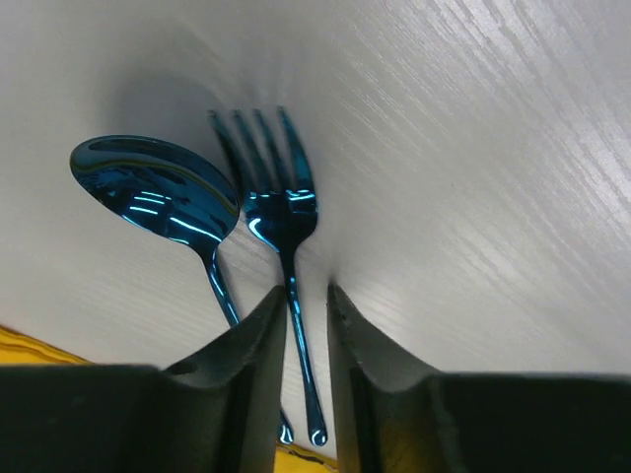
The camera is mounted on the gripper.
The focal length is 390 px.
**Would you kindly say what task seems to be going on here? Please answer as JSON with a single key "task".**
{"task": "picking up or placing cutlery"}

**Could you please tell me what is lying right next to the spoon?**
A fork

**What's the z-distance of the fork seen at [284, 212] from the camera?**
4.8 in

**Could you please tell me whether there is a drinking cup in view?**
No, there is no drinking cup in view.

